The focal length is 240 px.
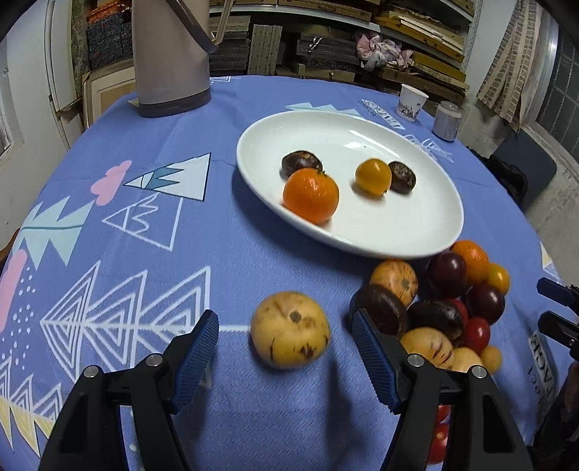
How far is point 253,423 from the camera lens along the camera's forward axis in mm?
104

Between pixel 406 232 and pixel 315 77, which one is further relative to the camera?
pixel 315 77

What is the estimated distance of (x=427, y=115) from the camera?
0.565 meters

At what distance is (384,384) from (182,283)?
0.482 ft

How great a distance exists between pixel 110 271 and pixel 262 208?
14.8 centimetres

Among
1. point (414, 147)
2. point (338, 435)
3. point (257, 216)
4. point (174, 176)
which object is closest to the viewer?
point (338, 435)

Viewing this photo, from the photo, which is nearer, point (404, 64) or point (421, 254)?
point (421, 254)

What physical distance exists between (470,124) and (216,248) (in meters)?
1.939

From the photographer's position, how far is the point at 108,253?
164 millimetres

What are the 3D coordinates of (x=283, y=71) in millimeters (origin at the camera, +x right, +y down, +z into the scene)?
(-31, -1024, 1220)

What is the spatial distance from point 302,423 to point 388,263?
122mm

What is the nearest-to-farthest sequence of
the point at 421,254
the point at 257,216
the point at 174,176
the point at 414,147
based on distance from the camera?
the point at 421,254 < the point at 257,216 < the point at 174,176 < the point at 414,147

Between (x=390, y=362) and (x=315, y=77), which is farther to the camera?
(x=315, y=77)

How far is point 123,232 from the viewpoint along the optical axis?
182mm

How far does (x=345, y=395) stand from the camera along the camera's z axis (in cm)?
12.1

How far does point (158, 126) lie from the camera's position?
0.326 metres

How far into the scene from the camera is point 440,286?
15.5cm

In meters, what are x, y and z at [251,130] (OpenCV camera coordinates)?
(-0.042, -0.120, 0.247)

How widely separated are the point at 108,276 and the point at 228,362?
123 millimetres

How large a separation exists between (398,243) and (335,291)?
3.15 inches

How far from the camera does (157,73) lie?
0.299 m

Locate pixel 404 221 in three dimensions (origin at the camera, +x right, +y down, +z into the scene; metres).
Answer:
(0.118, -0.016, 0.223)

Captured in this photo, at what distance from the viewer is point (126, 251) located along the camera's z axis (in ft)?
0.554
